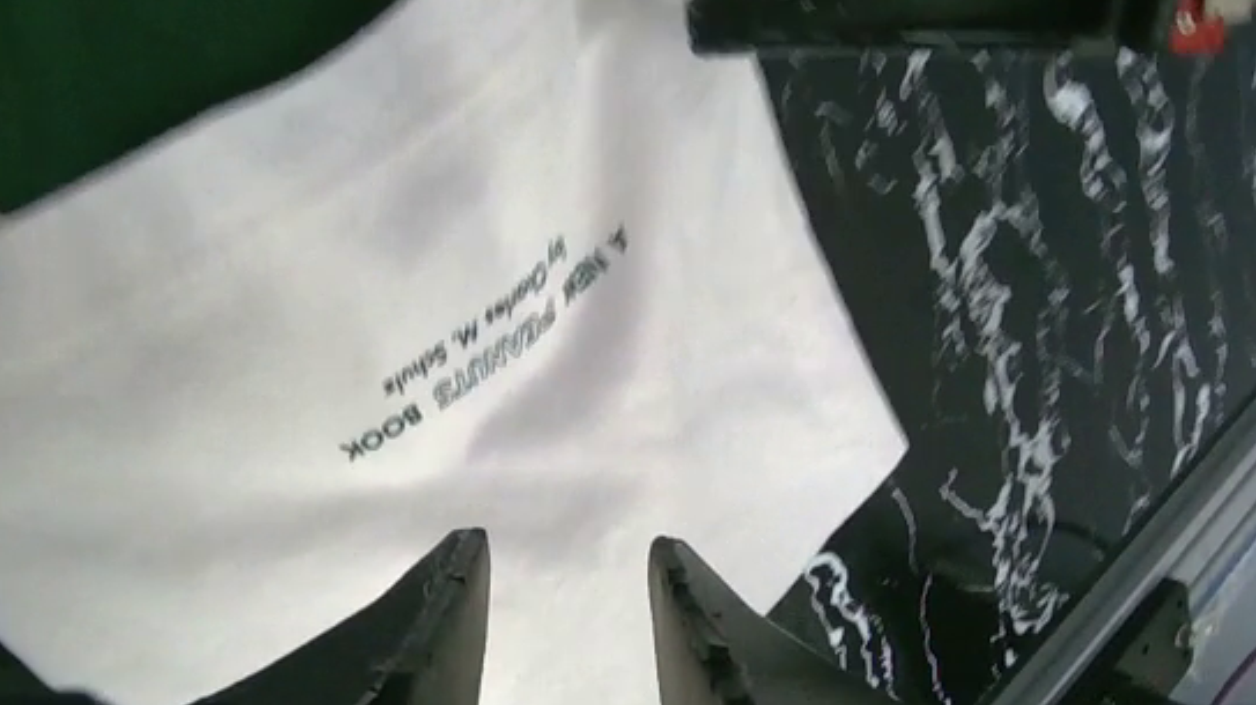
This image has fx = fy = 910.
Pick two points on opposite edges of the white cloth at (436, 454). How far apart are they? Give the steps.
Physical span ≈ 25.4 cm
Endpoints: (49, 681), (810, 237)
Span in the image = √((810 - 49)² + (681 - 237)²) = 881 px
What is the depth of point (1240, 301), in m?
0.505
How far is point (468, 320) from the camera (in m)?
0.226
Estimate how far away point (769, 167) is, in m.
0.289
